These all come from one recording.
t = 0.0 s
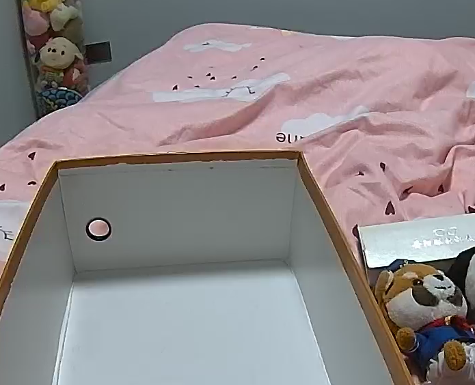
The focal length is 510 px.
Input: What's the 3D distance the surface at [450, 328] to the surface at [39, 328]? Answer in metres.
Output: Approx. 0.299 meters.
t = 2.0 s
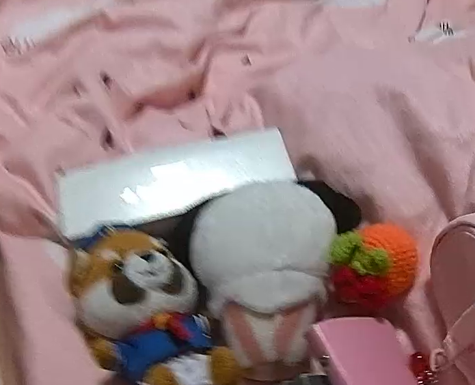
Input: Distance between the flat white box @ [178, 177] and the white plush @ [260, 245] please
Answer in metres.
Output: Approx. 0.093 meters.
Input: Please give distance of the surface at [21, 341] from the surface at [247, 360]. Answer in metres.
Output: Approx. 0.136 meters.
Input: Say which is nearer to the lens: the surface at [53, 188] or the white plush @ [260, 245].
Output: The white plush @ [260, 245].
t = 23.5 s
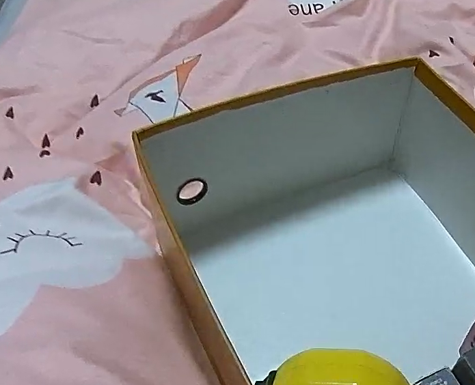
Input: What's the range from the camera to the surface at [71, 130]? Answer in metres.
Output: Approx. 0.550 meters.
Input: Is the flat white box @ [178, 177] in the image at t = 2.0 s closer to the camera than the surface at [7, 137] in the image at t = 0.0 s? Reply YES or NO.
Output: YES.
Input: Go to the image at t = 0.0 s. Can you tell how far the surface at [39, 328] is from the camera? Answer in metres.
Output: Approx. 0.341 meters.
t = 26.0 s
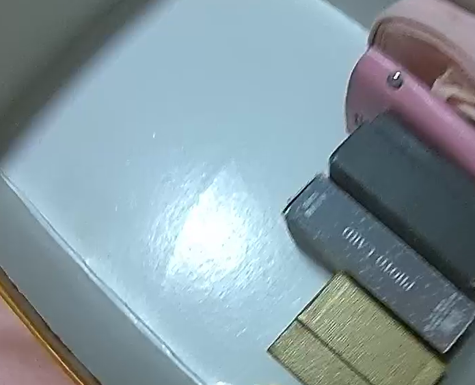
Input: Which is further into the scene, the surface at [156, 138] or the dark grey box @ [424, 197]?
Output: The surface at [156, 138].
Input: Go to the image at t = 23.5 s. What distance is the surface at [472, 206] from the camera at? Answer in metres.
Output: Approx. 0.352 meters.
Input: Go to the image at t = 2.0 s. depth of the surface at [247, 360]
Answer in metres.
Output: Approx. 0.267 meters.
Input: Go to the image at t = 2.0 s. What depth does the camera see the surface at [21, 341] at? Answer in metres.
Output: Approx. 0.276 meters.
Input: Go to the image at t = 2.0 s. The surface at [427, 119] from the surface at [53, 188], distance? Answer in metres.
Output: Approx. 0.255 meters.
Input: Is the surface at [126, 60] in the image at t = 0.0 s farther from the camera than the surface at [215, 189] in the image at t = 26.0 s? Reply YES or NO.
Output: YES.
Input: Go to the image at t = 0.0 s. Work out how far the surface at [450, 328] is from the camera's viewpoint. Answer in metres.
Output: Approx. 0.335 meters.
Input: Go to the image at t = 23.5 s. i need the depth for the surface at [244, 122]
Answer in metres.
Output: Approx. 0.339 meters.
